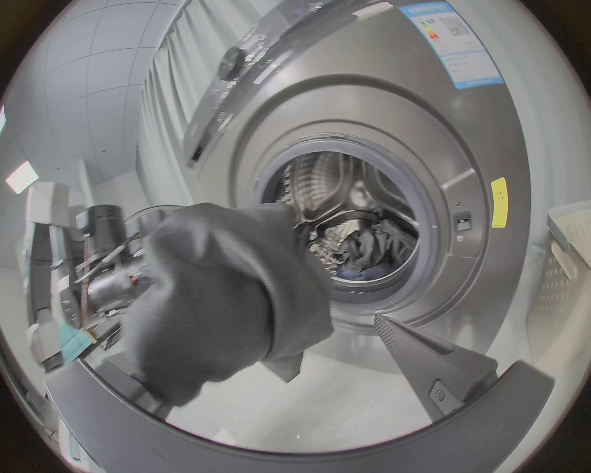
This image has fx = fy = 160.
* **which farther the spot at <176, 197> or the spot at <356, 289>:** the spot at <176, 197>
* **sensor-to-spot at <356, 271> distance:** 36.6 cm
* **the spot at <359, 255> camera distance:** 37.2 cm
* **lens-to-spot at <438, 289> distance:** 18.2 cm
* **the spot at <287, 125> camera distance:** 20.0 cm
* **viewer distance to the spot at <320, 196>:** 55.3 cm
